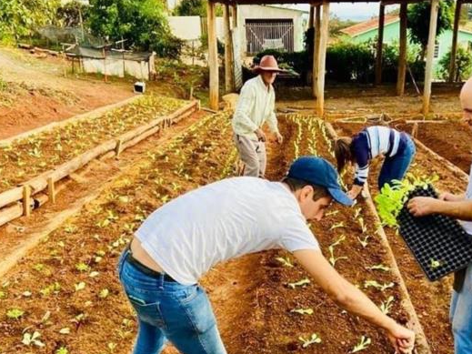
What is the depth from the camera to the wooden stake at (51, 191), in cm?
777.3
